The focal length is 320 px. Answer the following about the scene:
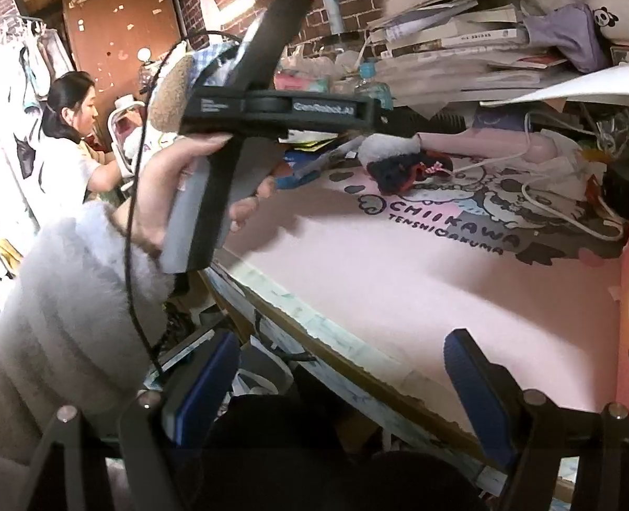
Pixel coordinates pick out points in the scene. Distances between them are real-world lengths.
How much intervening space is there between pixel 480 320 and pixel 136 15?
1.955 m

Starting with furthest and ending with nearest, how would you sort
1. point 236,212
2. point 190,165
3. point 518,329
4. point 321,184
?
point 321,184 → point 236,212 → point 190,165 → point 518,329

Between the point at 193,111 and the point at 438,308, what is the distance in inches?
7.45

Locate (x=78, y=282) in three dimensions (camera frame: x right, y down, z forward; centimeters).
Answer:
(-17.2, 2.0, 18.7)

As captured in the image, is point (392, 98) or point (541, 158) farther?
point (392, 98)

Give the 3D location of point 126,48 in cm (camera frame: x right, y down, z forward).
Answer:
(-101.4, -105.5, 120.1)

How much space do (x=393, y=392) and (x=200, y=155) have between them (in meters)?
0.179

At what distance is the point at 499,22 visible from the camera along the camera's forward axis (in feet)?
0.995

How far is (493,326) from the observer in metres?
0.157

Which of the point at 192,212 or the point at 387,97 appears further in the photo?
the point at 387,97

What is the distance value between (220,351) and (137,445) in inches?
1.80

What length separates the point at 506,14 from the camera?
28.6 centimetres

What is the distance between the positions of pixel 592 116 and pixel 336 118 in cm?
31.8

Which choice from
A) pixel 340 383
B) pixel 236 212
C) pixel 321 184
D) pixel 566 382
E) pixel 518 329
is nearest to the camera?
pixel 566 382

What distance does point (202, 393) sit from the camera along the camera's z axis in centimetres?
8.3

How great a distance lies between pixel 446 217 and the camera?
0.822ft

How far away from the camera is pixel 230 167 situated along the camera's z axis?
21.7 centimetres

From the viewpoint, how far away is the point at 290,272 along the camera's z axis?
250mm

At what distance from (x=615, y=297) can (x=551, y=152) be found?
0.189 m

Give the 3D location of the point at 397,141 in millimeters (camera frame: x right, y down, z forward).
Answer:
(85, -118, 310)

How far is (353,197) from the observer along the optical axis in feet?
1.046

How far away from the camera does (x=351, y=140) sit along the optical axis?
45.3 cm
